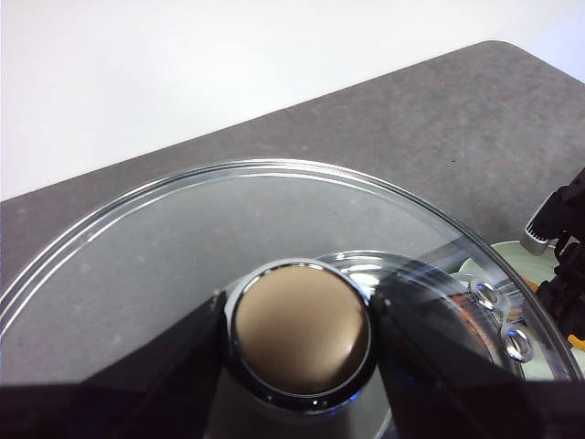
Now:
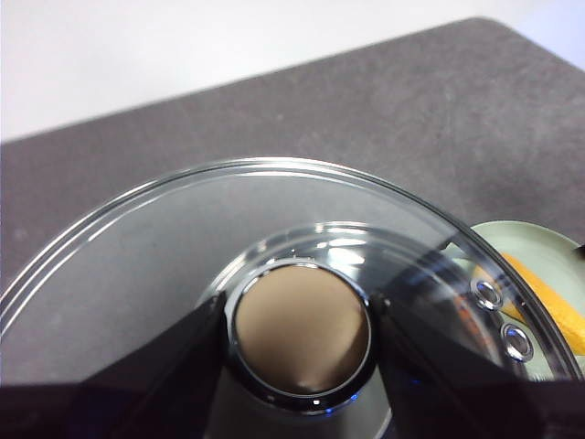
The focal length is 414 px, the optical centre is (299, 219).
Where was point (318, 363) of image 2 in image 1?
moved
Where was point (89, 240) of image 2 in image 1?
moved
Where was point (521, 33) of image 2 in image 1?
[534, 54]
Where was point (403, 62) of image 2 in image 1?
[419, 89]
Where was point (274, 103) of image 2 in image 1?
[299, 135]
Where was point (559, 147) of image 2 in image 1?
[570, 167]
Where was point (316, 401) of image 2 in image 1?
moved
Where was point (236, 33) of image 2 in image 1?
[263, 74]
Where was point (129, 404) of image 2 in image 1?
on the gripper
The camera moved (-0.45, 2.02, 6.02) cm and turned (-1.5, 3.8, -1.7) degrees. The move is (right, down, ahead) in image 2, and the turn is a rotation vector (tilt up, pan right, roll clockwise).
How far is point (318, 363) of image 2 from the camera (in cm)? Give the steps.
Same point in image 1: it moved, so can't triangulate
Estimated depth ≈ 10.4 cm
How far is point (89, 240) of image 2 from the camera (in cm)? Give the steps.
Same point in image 1: it moved, so can't triangulate
Estimated depth ≈ 17.2 cm
